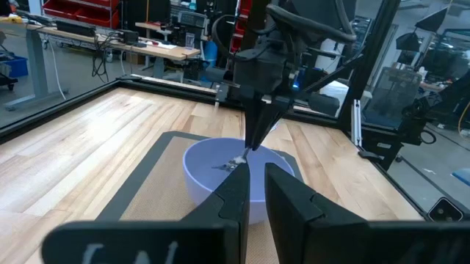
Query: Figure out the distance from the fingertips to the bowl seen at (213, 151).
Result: 0.264 meters
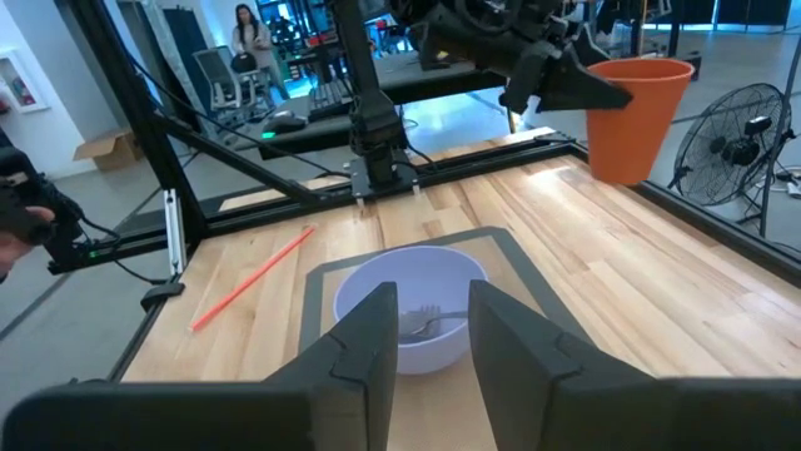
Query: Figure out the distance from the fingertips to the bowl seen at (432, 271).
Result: 0.341 meters
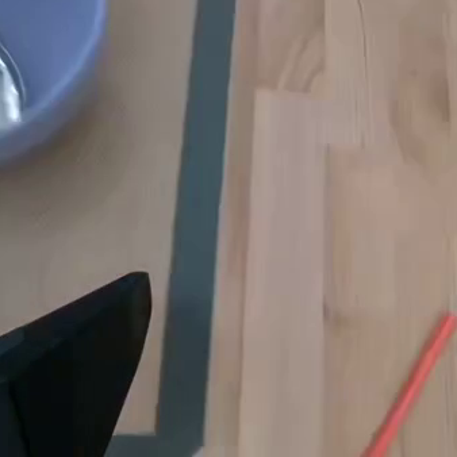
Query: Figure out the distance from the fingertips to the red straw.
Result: 0.184 meters
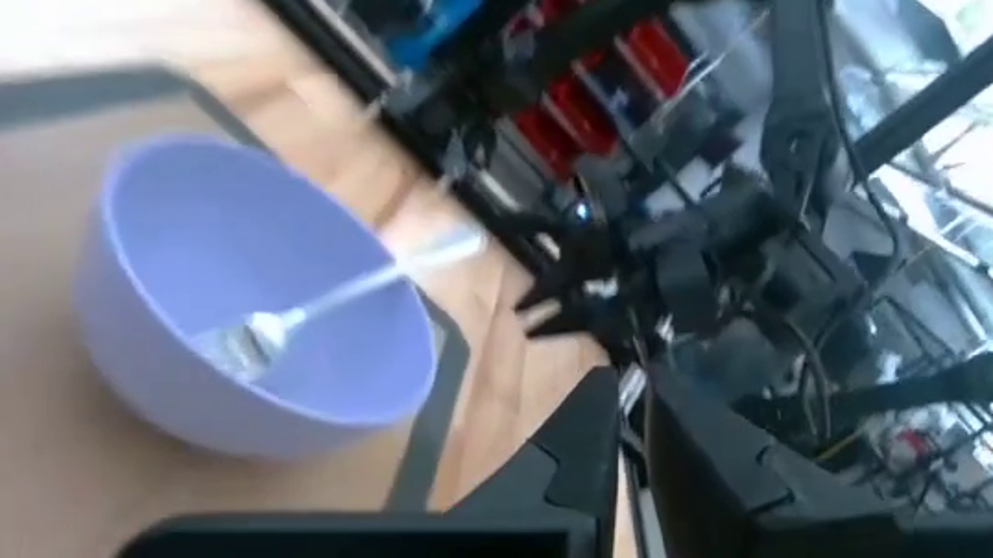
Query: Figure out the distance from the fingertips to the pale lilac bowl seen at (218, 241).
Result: 0.258 meters
